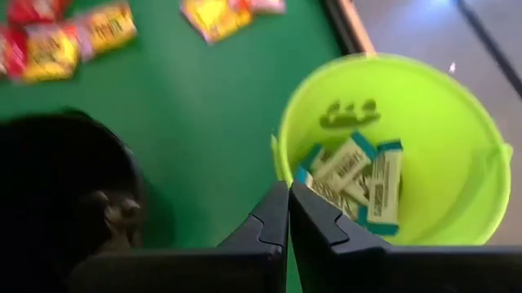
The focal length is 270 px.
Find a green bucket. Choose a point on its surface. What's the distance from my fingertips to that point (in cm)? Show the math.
Where the fingertips would meet: pixel (290, 191), depth ≈ 10.9 cm
Green bucket: pixel (391, 139), depth ≈ 25.8 cm
Ahead = object depth - fingertip depth = 25.8 - 10.9 = 14.9 cm
Right of the fingertips ≈ 11.4 cm
Down from the fingertips ≈ -2.5 cm
Straight-line distance = √(ahead² + right² + down²) = √(14.9² + 11.4² + (-2.5)²) = 18.9 cm
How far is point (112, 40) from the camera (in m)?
0.327
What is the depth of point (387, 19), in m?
1.494
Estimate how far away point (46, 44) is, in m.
0.331
